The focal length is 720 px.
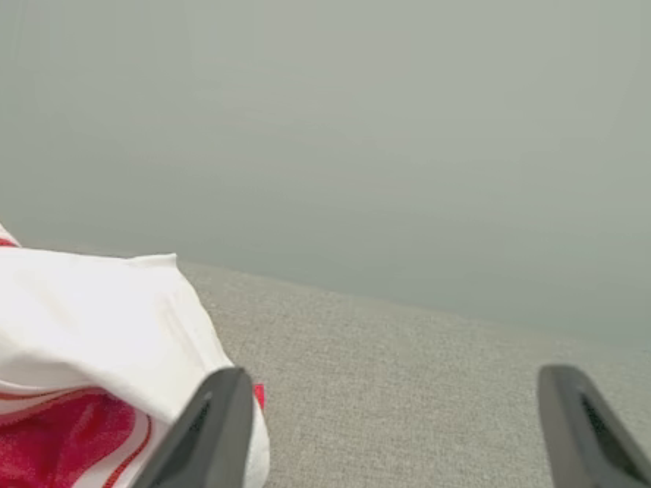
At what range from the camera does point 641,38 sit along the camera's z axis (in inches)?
24.53

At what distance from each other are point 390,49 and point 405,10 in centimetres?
3.5

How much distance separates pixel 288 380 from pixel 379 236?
0.392m

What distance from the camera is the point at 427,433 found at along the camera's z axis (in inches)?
12.43

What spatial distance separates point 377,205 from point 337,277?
0.285ft

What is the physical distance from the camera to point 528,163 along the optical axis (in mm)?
675

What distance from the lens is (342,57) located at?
65.9 centimetres

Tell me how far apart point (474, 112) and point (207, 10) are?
0.826 ft

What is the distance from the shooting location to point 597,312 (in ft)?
2.379

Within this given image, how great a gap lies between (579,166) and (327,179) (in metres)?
0.240

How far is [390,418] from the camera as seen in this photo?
12.73 inches

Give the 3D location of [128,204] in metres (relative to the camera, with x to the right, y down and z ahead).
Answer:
(-0.190, -0.036, 0.734)

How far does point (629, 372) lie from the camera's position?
0.410 meters

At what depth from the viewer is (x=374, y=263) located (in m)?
0.731

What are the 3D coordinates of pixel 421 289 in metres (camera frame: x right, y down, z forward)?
(0.098, 0.048, 0.735)

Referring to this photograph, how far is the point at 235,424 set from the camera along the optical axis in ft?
0.303

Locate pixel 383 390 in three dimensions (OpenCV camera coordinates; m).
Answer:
(0.028, 0.072, 0.345)

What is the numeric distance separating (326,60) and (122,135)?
8.08 inches
